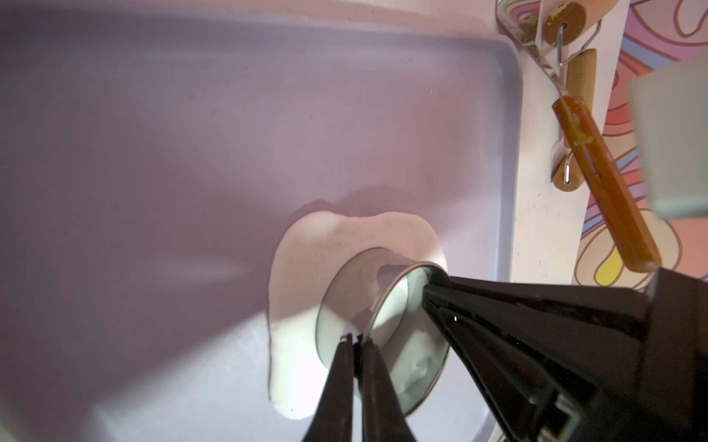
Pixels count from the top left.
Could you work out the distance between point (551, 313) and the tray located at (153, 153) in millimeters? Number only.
161

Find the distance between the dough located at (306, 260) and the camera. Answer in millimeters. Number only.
113

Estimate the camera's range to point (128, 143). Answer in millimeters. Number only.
70

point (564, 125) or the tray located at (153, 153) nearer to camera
tray located at (153, 153)

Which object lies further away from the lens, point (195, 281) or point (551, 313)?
point (551, 313)

